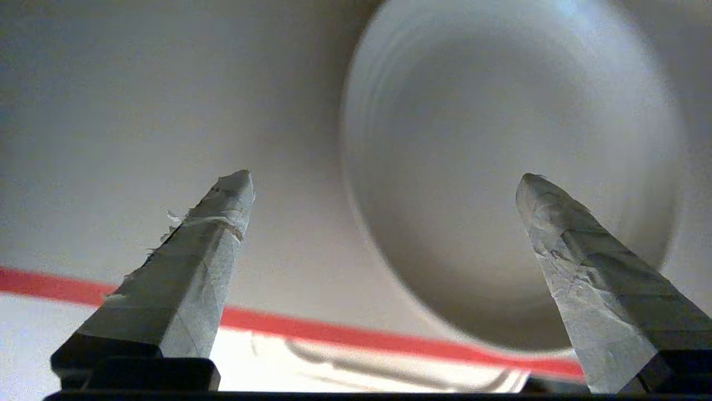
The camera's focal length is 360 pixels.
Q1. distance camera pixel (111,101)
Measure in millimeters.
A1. Maybe 144 millimeters.

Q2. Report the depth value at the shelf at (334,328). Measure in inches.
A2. Its depth is about 6.4 inches.

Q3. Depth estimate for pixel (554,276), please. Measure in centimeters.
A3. Estimated at 9.7 centimeters.

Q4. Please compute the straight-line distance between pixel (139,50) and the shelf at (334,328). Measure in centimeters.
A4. roughly 14.5 centimeters

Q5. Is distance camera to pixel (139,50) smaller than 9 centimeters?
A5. Nope

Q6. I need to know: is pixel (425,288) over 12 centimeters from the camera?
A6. Yep

